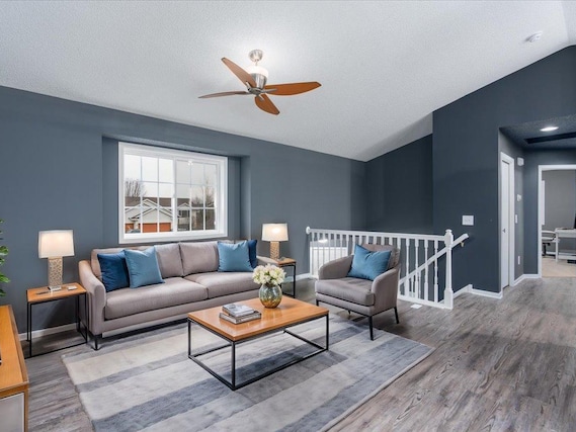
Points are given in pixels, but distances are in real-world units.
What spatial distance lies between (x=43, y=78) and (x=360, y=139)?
4.74 meters

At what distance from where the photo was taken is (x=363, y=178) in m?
7.40

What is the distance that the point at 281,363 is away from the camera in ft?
8.91

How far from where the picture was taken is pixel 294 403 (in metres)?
2.18

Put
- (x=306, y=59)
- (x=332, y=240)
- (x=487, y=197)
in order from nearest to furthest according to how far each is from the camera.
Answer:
(x=306, y=59) < (x=487, y=197) < (x=332, y=240)

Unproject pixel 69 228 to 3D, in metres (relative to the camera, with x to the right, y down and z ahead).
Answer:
(-2.39, 0.13, 3.45)

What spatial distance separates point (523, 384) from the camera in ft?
8.12

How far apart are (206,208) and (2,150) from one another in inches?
100

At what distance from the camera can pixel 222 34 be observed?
288cm

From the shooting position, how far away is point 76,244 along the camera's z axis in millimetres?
3537

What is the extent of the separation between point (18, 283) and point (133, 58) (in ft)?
8.23

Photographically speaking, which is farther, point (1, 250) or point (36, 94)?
point (36, 94)

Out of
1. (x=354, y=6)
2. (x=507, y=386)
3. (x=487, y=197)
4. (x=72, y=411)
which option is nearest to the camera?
(x=72, y=411)

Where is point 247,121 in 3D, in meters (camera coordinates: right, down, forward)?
(-0.59, -1.36, 4.65)

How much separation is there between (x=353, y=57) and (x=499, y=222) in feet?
10.6

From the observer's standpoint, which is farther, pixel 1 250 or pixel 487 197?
pixel 487 197

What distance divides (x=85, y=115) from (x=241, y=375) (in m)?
3.21

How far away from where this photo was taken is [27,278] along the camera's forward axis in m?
3.20

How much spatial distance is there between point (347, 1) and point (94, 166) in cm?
312

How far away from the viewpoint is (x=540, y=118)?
4.55m

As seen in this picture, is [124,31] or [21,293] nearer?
[124,31]

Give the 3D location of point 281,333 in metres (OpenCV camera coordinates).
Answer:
(-0.07, 1.22, 3.37)

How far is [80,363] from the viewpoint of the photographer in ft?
8.71
